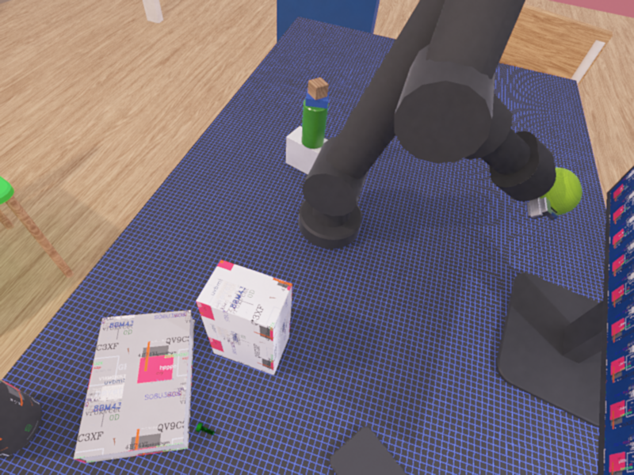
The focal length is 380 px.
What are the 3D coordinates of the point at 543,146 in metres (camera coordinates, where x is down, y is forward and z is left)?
(-0.112, 0.469, -0.277)

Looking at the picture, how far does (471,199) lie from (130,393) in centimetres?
70.5

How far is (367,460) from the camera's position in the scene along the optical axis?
49.0 cm

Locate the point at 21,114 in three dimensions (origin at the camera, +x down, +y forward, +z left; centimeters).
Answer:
(-64.3, 200.3, 154.1)

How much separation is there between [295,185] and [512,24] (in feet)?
1.645

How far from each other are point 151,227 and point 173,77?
1980 mm

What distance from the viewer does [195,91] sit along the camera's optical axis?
2260 mm

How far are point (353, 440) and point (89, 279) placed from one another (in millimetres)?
474

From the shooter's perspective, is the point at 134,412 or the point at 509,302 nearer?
the point at 134,412

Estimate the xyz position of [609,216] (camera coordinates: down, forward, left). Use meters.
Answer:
(-0.034, 0.630, -0.481)

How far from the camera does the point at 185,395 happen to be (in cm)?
49.5

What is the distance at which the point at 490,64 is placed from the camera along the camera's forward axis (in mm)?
358

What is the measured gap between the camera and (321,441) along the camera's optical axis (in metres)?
0.506

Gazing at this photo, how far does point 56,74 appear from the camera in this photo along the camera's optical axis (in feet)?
7.356

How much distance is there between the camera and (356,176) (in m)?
0.586

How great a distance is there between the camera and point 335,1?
150.2 centimetres

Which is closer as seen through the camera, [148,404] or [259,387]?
[148,404]

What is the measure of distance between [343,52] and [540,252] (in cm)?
79.1

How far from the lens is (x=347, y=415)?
0.529 m

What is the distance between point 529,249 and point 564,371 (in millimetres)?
240
